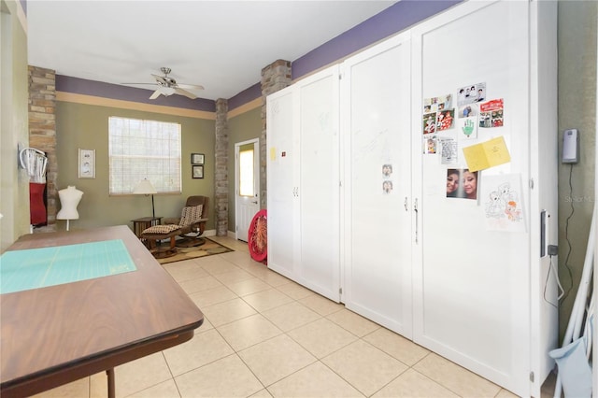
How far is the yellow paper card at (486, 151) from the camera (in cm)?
178.3
